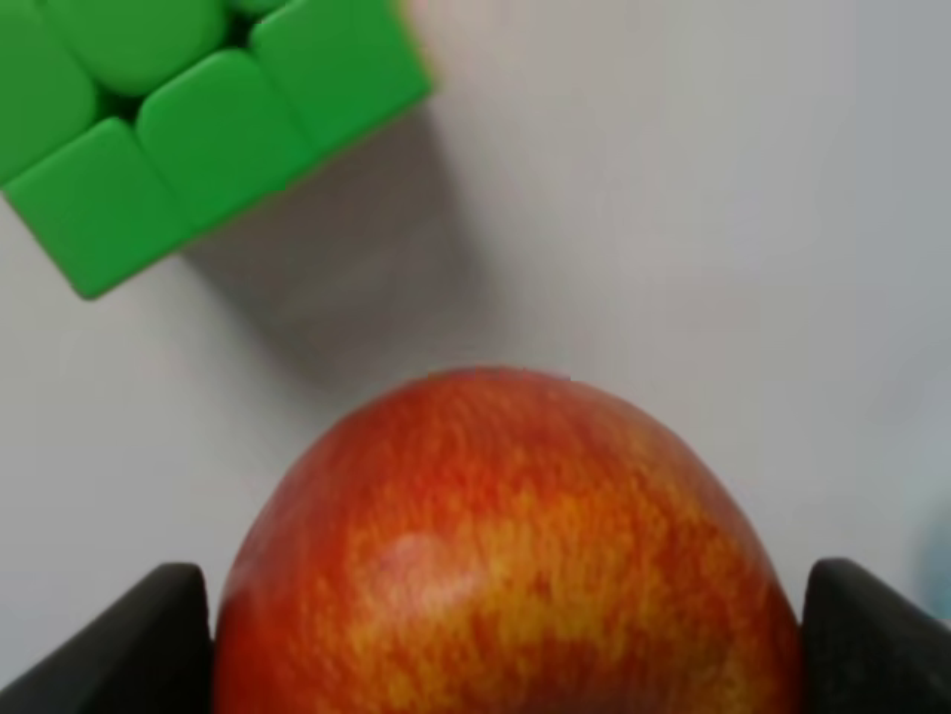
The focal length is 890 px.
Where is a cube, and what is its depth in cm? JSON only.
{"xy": [97, 207], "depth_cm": 11.1}
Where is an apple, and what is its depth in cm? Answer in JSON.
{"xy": [497, 543], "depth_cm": 8.9}
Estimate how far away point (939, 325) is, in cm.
19.5
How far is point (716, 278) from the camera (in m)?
0.184
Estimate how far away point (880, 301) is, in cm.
19.1
